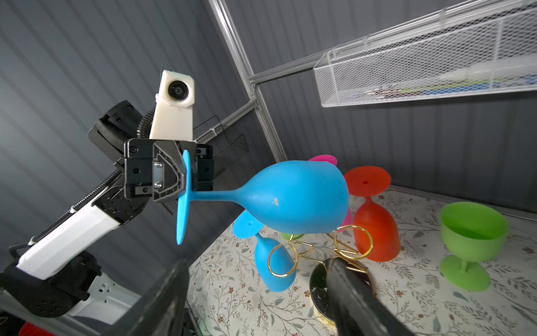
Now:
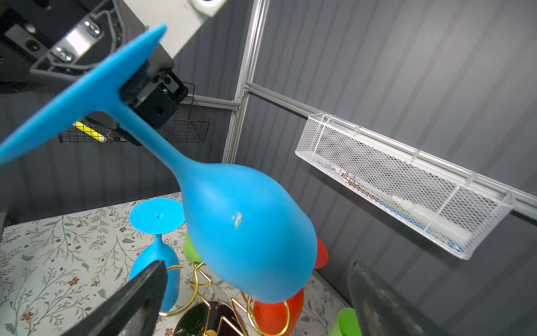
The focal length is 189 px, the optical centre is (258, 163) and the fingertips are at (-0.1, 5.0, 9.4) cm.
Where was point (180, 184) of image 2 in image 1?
[241, 204]
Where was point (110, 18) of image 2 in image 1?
[162, 156]
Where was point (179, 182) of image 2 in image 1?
[240, 204]
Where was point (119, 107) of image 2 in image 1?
[194, 195]
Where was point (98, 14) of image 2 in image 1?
[156, 157]
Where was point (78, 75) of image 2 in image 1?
[172, 193]
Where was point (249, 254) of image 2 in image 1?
[296, 215]
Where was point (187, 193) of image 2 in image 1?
[246, 208]
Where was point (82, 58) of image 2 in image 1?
[165, 181]
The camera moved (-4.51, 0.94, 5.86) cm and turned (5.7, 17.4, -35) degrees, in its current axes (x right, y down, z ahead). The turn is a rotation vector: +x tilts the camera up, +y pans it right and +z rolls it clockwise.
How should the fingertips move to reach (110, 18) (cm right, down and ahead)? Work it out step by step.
Match in image 1: (162, 156)
Lens distortion: small, but non-square pixels can throw off triangulation
Estimated depth ≈ 10.5 cm
Right of the camera ≈ -8.2 cm
Down from the camera ≈ -7.6 cm
From the fingertips = (right, down, depth) - fingertips = (-8.2, -7.6, 10.5) - (-0.1, 5.0, 9.4) = (-8.1, -12.6, 1.1) cm
Is that point where the fingertips would close? no
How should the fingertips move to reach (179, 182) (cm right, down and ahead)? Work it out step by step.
Match in image 1: (240, 204)
Lens distortion: small, but non-square pixels can throw off triangulation
Estimated depth ≈ 10.7 cm
Right of the camera = (x - centre x) · depth / focal length = (179 - 258) · 10.7 / 189 = -4.5 cm
Down from the camera = (y - centre y) · depth / focal length = (182 - 163) · 10.7 / 189 = 1.1 cm
From the fingertips = (right, down, depth) - fingertips = (-4.5, 1.1, 10.7) - (-0.1, 5.0, 9.4) = (-4.4, -3.9, 1.3) cm
Is that point where the fingertips would close? no
